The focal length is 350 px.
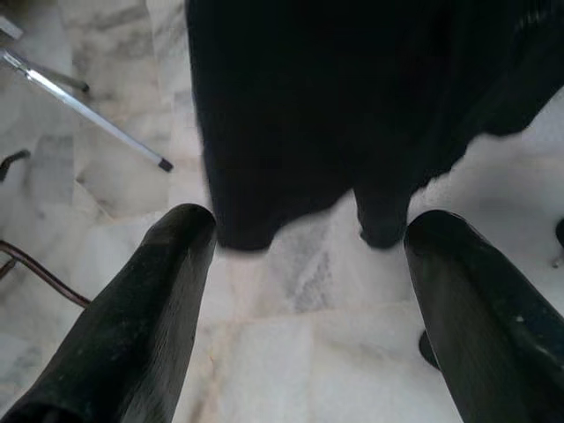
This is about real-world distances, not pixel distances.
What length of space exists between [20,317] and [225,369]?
596 millimetres

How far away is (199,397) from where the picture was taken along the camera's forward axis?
0.72 meters

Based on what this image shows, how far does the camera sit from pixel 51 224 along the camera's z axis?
95.4 cm

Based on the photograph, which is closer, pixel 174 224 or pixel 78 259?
pixel 174 224

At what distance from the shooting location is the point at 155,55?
100.7 cm

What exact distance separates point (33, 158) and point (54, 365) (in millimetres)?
1242

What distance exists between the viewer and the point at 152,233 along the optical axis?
83 millimetres

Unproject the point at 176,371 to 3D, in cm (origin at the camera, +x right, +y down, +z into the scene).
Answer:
(-2.1, 3.1, 7.0)

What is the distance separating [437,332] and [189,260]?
59mm

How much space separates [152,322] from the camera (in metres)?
0.06

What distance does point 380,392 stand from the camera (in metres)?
0.62

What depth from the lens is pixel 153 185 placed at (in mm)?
886

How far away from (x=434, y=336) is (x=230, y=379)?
708 mm

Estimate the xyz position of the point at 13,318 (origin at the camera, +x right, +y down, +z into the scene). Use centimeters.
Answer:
(-70.6, 26.8, 91.6)

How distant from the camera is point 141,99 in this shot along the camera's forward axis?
978 millimetres

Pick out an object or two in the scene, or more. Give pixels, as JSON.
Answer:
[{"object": "black cloth", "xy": [335, 106]}]

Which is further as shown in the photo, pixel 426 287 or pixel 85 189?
pixel 85 189

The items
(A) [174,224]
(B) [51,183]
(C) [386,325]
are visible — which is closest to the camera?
(A) [174,224]
